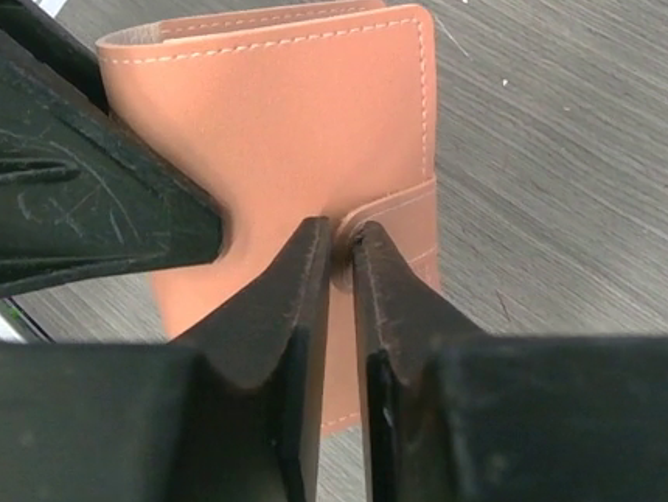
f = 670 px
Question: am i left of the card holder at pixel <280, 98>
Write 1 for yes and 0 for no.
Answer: 0

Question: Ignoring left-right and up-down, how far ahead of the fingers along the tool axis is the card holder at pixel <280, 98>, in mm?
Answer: Roughly 17 mm.

